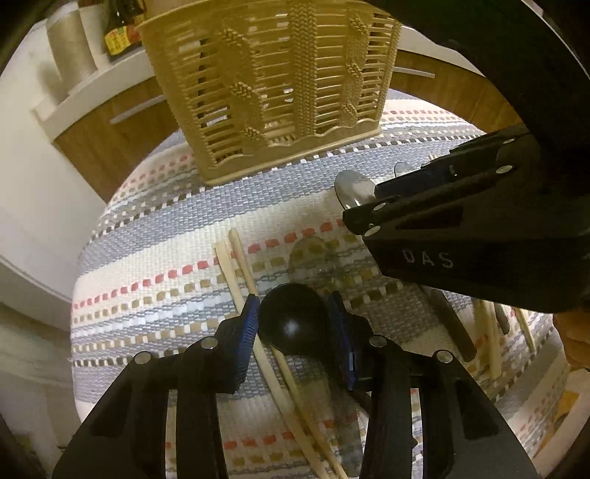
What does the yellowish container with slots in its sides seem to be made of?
It seems to be made of plastic.
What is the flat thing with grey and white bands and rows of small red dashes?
It is a woven striped cloth or mat covering the table.
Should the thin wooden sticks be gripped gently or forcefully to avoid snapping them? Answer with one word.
Gently
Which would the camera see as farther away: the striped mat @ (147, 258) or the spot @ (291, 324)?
striped mat
